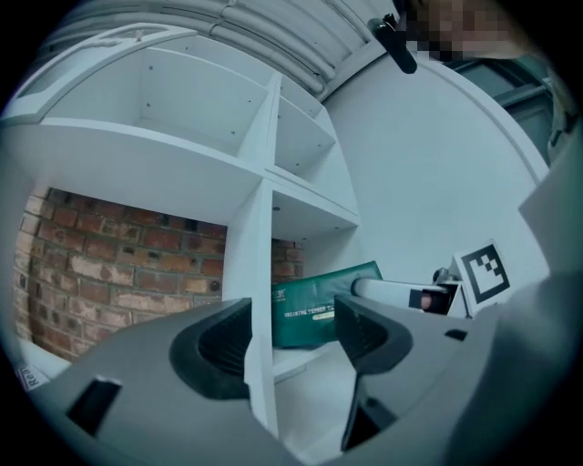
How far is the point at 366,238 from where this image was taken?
24.33 inches

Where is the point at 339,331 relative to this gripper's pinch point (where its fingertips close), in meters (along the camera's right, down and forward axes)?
(0.024, 0.015, -0.029)

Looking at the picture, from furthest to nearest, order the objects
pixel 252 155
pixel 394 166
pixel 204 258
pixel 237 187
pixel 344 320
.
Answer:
1. pixel 394 166
2. pixel 204 258
3. pixel 252 155
4. pixel 237 187
5. pixel 344 320

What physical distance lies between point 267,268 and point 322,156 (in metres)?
0.494

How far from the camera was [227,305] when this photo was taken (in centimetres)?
6.7

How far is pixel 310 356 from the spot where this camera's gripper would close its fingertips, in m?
0.133

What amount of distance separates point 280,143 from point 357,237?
1.349 feet

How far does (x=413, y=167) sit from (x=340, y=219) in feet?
1.751

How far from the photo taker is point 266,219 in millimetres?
171

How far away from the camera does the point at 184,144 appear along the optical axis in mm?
122

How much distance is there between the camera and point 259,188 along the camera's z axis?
0.190 metres

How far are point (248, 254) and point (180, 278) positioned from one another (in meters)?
0.289

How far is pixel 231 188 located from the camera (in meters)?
0.206

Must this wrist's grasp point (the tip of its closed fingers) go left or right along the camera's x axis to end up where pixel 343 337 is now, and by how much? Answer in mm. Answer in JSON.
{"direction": "right", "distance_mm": 26}

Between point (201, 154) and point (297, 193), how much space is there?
14.8 cm

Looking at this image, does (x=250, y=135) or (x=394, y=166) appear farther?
(x=394, y=166)

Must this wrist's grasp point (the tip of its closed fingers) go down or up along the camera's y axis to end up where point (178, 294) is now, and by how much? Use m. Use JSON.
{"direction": "down", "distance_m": 0.112}

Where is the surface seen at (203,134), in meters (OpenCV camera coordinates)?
(-0.302, -0.336, 0.359)

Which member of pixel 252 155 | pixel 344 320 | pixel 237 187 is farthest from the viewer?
pixel 252 155

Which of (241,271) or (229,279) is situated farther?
(229,279)

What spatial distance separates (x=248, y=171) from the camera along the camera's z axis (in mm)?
175

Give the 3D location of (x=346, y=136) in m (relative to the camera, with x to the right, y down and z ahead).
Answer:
(0.373, -0.673, 0.800)

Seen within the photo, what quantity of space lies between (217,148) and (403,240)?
0.782 metres

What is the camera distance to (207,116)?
306 mm

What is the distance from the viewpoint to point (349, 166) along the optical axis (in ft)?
2.484

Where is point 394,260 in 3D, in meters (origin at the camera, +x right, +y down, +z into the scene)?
(0.428, 0.116, 0.494)

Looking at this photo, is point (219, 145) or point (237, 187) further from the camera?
point (219, 145)
